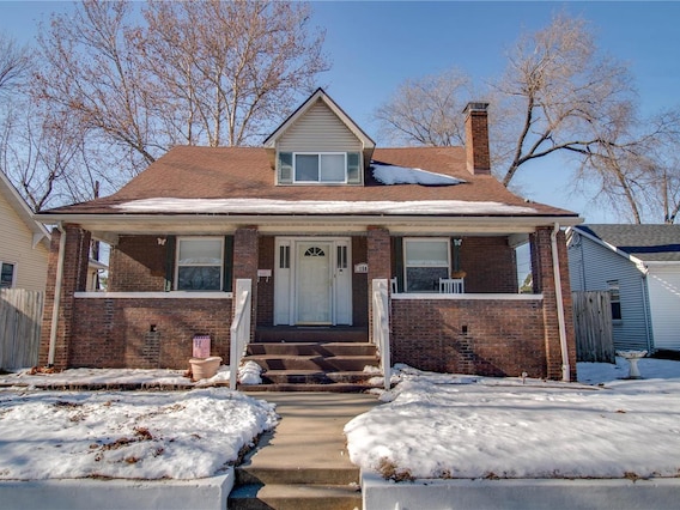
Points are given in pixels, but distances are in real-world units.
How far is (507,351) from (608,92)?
17299 millimetres

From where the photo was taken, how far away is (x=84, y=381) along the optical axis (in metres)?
7.49

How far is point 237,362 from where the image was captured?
7331 millimetres

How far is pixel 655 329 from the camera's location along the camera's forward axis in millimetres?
14378

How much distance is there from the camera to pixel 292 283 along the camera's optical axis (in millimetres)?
10934

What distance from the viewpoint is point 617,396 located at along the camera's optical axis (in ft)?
23.2

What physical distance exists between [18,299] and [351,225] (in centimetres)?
745

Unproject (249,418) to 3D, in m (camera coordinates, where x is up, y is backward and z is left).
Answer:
(-1.92, -5.17, 1.06)

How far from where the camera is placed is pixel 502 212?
365 inches

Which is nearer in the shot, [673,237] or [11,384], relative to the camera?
[11,384]

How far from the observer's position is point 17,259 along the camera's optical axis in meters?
14.7

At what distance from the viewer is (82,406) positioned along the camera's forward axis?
5.61 metres

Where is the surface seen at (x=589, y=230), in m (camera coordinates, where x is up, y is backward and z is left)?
(0.95, -17.64, -9.70)

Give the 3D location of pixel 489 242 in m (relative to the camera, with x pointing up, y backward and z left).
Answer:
(0.32, -11.62, -3.85)

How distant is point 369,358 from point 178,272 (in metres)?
5.28

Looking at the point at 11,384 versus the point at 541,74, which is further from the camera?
the point at 541,74

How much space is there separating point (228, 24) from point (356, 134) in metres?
11.6

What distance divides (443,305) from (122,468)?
6822 mm

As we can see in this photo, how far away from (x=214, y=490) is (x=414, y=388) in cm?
429

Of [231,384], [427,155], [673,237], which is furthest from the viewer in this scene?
[673,237]

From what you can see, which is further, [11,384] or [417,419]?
[11,384]

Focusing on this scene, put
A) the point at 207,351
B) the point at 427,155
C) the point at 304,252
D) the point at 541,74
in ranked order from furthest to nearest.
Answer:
the point at 541,74
the point at 427,155
the point at 304,252
the point at 207,351

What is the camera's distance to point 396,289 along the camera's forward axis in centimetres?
1048
